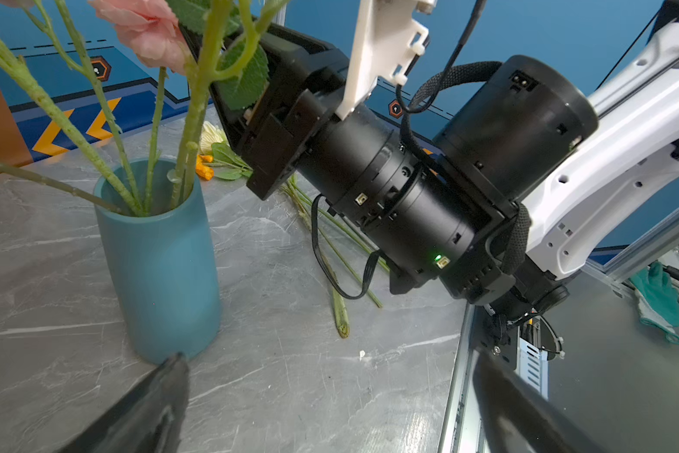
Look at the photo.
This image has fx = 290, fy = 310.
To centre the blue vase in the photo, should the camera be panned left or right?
Left

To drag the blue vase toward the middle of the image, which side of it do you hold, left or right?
Right

